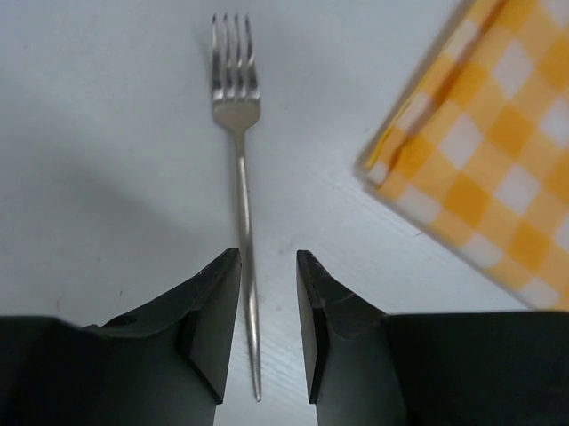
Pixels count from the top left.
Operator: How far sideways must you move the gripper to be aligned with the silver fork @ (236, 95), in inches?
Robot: 0.9 in left
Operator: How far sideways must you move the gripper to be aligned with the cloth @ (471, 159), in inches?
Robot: 4.6 in right
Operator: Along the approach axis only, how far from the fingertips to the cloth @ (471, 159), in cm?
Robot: approx. 7.6 cm
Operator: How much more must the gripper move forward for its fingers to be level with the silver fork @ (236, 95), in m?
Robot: approx. 0.093 m
